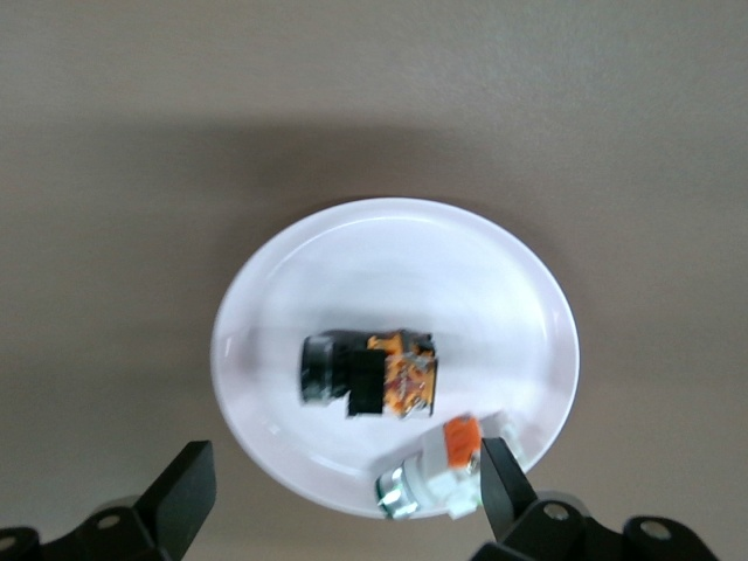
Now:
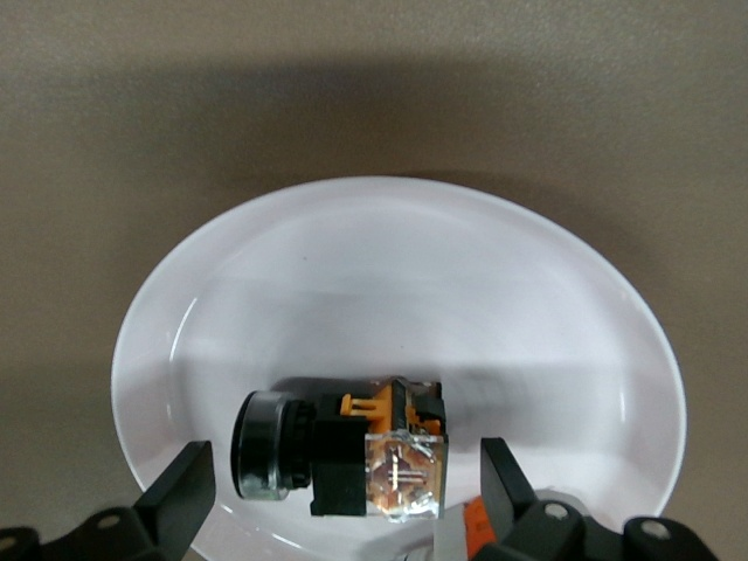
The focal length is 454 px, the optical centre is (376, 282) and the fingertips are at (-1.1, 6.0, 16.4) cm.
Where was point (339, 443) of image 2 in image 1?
[368, 363]
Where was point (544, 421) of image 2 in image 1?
[496, 359]
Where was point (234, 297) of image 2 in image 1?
[299, 274]
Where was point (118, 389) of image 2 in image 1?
[221, 331]
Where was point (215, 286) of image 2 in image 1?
[287, 267]
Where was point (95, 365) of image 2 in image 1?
[197, 321]
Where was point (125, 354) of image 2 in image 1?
[225, 311]
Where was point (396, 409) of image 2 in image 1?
[404, 344]
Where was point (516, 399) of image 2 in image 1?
[479, 344]
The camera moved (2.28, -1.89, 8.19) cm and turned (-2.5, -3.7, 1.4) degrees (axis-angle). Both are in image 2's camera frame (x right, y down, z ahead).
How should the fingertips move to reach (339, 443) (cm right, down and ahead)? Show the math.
Same point in image 1: (368, 363)
Lens distortion: small
Corrected for the turn = (368, 363) rotated by (2.5, 3.7, -1.4) degrees = (399, 343)
Shift in y = 343 - 443 = -100 px
Pixels from centre = 343 - 282 = 61 px
Depth = (focal length * move down - pixels from centre * move ahead) / shift = (454 * (-1.89) - 61 * 8.19) / (-100) = (-858.06 - 499.59) / (-100) = -1357.65 / (-100) = 13.6 cm
Right of the camera = (x - centre x) * depth / focal length = (339 - 376) * 13.6 / 454 = -1.1 cm
Down from the camera = (y - centre y) * depth / focal length = (443 - 282) * 13.6 / 454 = 4.8 cm
Offset = (right, down, depth) - fingertips = (-1.1, 4.8, 13.6) - (-1.1, 6.0, 16.4) = (0.0, -1.2, -2.8) cm
Between the fingers? maybe
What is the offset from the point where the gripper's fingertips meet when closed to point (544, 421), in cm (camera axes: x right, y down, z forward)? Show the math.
Same point in image 1: (496, 359)
Lens distortion: small
Corrected for the turn = (496, 359) rotated by (2.5, 3.7, -1.4) degrees = (529, 337)
Shift in y = 337 - 421 = -84 px
Pixels from centre = 337 - 282 = 55 px
Depth = (focal length * move down - pixels from centre * move ahead) / shift = (454 * (-1.89) - 55 * 8.19) / (-84) = (-858.06 - 450.45) / (-84) = -1308.51 / (-84) = 15.6 cm
Right of the camera = (x - centre x) * depth / focal length = (544 - 376) * 15.6 / 454 = 5.8 cm
Down from the camera = (y - centre y) * depth / focal length = (421 - 282) * 15.6 / 454 = 4.8 cm
Offset = (right, down, depth) - fingertips = (5.8, 4.8, 15.6) - (-1.1, 6.0, 16.4) = (6.9, -1.2, -0.8) cm
Between the fingers? no
